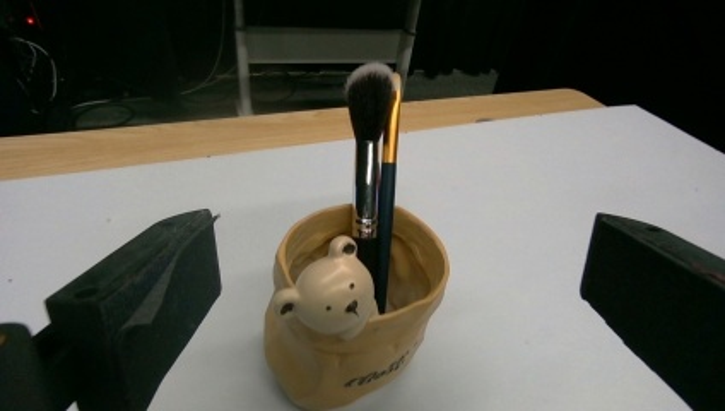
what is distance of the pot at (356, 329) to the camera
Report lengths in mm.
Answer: I'd estimate 134 millimeters.
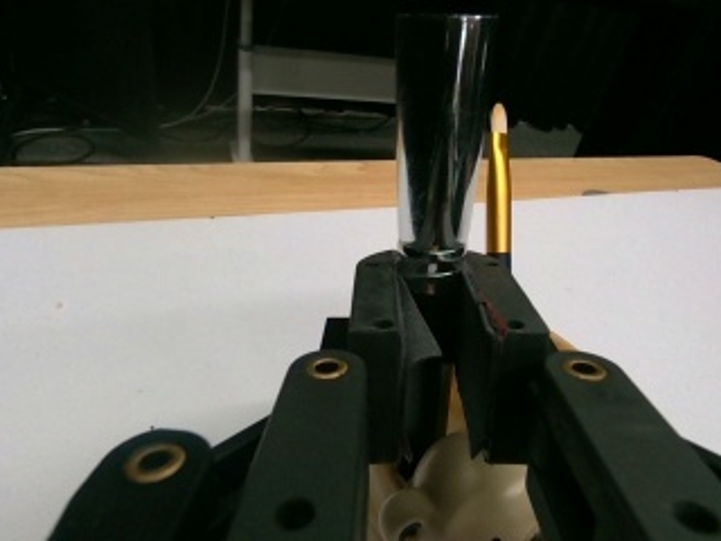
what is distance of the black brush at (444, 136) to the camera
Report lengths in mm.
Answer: I'd estimate 89 millimeters.
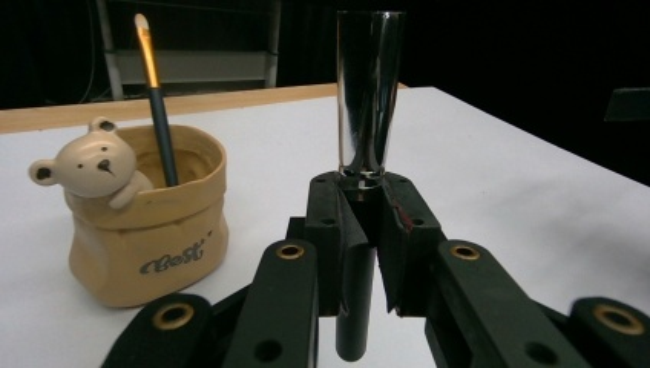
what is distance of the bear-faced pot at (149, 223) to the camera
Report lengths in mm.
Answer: I'd estimate 156 millimeters.
